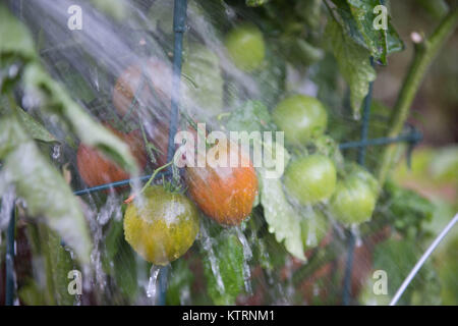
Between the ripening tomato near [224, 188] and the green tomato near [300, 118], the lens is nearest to the ripening tomato.
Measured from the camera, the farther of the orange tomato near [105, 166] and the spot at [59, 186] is the orange tomato near [105, 166].
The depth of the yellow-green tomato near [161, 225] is forty-five centimetres.
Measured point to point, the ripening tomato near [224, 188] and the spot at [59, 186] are fourteen centimetres apart.
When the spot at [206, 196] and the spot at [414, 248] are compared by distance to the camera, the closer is the spot at [206, 196].
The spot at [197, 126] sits forty-eight centimetres from the camera.
